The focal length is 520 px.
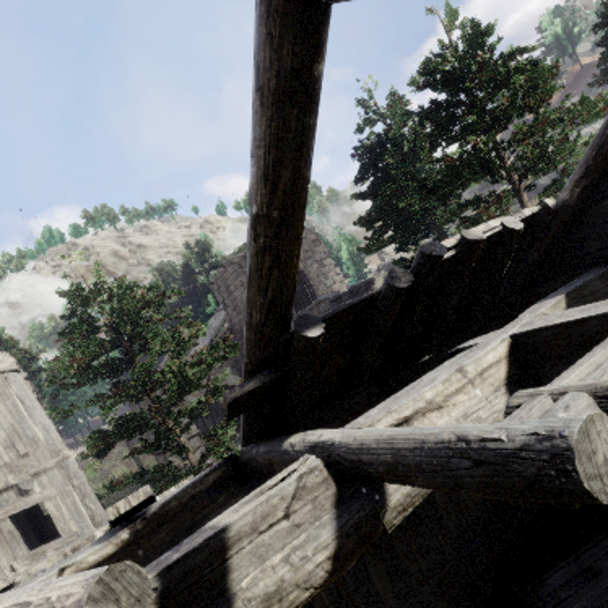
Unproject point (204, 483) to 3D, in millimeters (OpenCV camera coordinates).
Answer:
(-1121, 2076, 5997)

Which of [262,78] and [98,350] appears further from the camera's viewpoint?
[98,350]

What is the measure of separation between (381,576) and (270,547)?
12.3ft

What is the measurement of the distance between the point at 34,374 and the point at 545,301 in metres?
53.8

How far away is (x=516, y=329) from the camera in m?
5.18

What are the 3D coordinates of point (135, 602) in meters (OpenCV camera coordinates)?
(-0.91, 1.65, 2.87)

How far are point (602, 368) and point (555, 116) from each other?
1334cm

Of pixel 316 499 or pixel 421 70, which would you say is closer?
pixel 316 499

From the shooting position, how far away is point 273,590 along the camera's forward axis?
3.56m

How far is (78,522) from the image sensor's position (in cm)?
1276

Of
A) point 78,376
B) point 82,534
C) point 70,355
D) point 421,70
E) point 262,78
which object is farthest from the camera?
point 78,376

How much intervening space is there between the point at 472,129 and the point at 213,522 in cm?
1153

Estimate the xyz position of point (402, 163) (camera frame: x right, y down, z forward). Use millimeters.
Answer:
(4123, -5717, 21367)

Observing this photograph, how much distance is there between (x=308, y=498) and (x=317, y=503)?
0.09m

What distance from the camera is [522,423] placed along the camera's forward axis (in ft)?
8.47

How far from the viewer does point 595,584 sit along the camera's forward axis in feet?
20.9

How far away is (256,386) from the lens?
5.01 metres

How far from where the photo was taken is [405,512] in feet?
13.7

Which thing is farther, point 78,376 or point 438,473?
point 78,376

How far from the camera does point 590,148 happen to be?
6345 mm

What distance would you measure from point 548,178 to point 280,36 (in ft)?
166

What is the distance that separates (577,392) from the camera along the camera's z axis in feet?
8.63

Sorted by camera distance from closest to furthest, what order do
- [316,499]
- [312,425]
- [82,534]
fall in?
1. [316,499]
2. [312,425]
3. [82,534]
